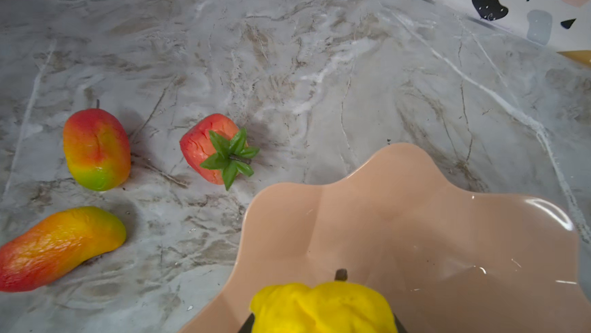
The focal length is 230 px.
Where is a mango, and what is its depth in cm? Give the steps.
Location: (96, 142)
Edges: (87, 109), (107, 189)
Size in pixels = √((107 − 87)² + (189 − 109)²) = 82 px
Physical size ≈ 7.6 cm
Depth = focal length × physical size ÷ size in pixels = 230 × 7.6 ÷ 82 = 21.3 cm
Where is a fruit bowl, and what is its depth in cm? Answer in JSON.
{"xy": [468, 260], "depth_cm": 16.4}
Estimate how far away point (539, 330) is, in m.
0.140
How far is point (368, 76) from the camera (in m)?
0.267
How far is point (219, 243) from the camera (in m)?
0.199
